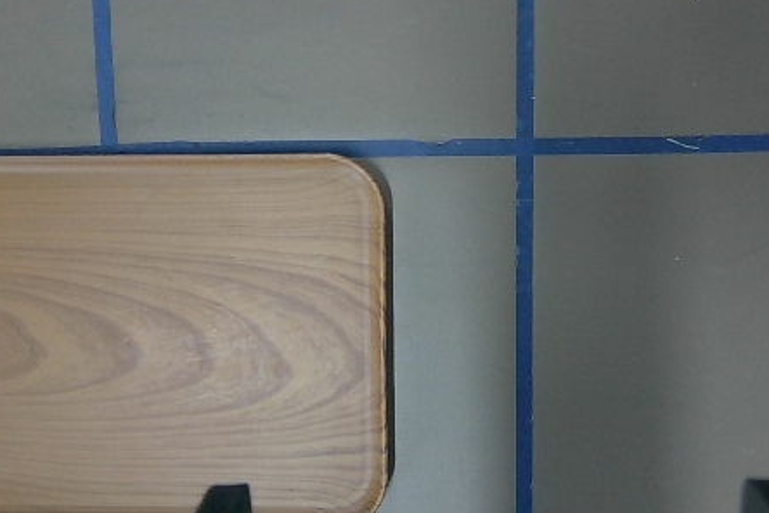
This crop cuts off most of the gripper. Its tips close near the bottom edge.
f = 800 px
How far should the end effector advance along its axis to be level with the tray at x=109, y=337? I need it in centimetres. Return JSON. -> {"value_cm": 31.6}
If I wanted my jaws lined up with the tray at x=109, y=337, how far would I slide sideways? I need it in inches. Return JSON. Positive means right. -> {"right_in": -8.1}
